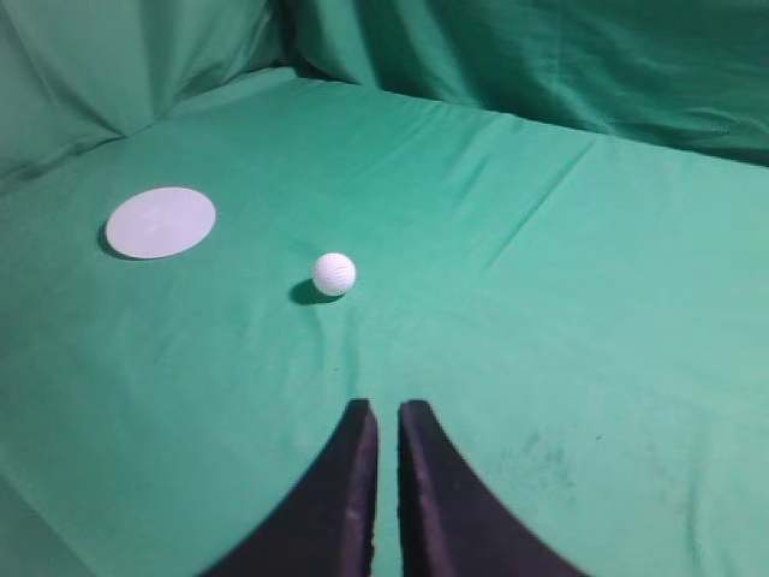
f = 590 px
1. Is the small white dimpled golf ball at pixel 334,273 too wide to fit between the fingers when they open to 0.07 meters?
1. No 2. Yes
1. No
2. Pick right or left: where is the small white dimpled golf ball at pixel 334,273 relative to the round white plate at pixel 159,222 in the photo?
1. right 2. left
1. right
